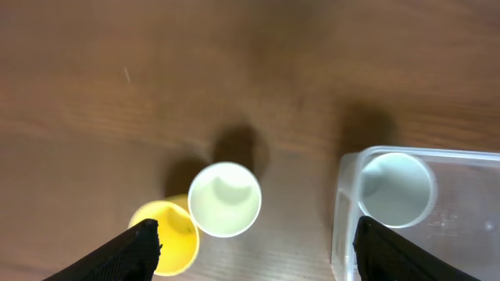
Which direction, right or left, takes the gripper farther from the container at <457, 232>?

left

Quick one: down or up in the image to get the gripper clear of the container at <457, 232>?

up

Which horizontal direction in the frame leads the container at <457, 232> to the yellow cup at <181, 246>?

left

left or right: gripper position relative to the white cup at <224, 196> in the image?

right

